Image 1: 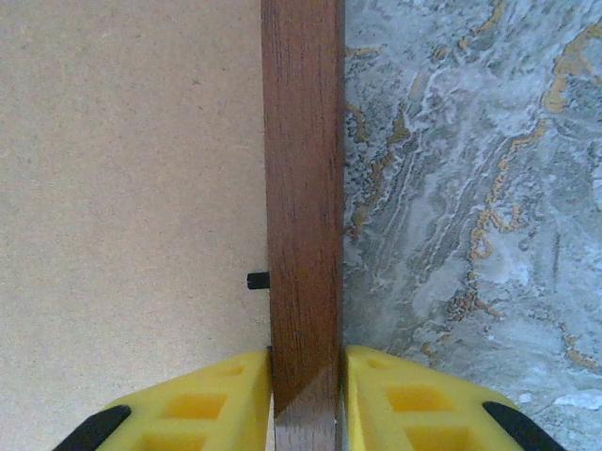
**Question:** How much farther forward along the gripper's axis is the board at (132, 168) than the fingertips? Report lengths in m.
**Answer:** 0.027 m.

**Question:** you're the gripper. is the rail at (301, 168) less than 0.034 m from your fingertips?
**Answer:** Nope.

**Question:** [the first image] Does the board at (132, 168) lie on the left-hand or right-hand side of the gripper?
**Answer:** Left.

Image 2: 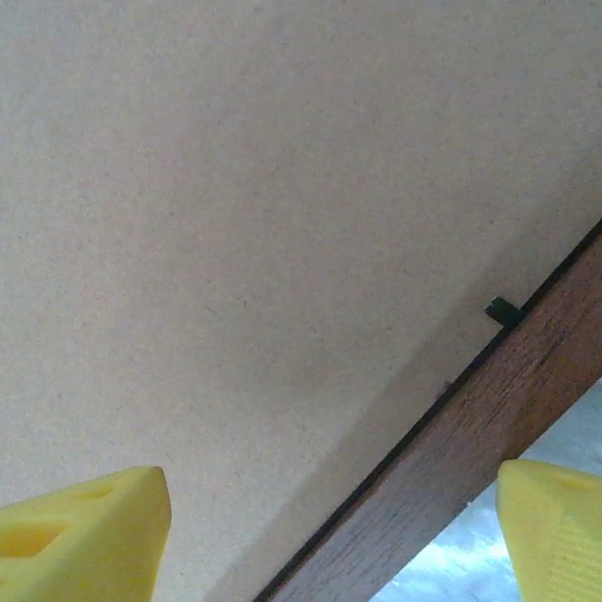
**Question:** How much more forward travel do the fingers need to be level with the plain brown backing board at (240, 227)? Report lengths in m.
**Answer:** 0.048 m.

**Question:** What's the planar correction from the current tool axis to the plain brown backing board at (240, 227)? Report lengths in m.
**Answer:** Left by 0.023 m / up by 0.037 m.

